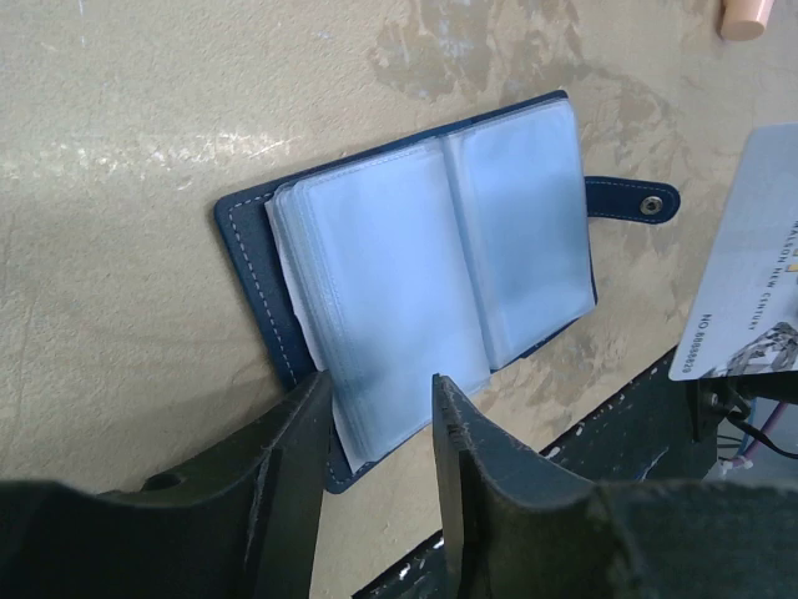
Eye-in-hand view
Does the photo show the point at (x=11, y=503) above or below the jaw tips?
below
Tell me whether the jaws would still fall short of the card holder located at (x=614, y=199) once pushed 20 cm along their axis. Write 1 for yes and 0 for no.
0
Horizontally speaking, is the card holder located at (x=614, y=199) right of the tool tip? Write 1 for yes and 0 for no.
1
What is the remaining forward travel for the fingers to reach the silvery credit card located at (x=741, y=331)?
about 13 mm
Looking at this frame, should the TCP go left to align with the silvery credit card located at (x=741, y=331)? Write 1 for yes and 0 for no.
0
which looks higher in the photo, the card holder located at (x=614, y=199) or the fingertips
the card holder located at (x=614, y=199)
